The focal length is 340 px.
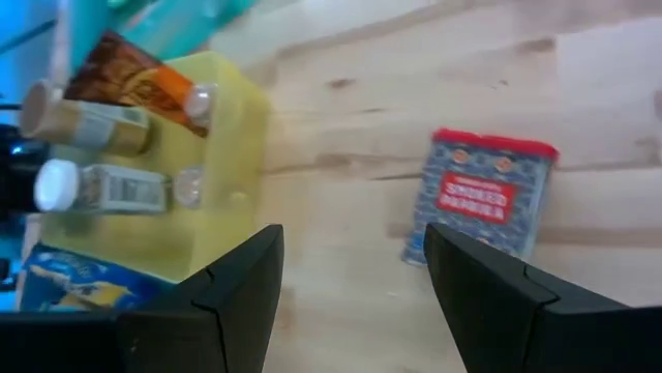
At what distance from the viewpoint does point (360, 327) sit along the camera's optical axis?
250 mm

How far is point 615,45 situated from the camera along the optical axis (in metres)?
0.20

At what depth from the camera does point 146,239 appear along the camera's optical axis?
0.39 metres

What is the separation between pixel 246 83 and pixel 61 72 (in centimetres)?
47.7

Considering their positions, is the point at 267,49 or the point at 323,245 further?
the point at 267,49

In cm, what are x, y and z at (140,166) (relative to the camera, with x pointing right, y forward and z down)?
(-23.5, 41.5, -2.1)

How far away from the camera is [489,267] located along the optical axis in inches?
3.01

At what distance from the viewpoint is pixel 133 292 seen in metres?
0.29

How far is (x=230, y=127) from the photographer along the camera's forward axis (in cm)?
27.8

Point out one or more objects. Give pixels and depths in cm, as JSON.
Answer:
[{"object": "small tin", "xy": [481, 197], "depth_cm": 18.1}, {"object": "yellow bin", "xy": [233, 155], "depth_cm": 28.2}, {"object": "brown packet", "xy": [134, 73], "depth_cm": 27.4}]

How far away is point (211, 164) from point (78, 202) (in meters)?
0.14

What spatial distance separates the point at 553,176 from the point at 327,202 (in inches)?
6.24

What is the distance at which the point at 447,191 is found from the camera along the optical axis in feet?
0.62

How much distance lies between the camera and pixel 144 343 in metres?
0.04

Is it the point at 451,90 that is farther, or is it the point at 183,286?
the point at 451,90

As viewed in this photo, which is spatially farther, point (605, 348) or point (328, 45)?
point (328, 45)

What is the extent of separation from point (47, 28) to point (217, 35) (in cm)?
48.3

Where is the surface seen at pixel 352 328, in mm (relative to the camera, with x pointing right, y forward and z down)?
(17, 253, 110)
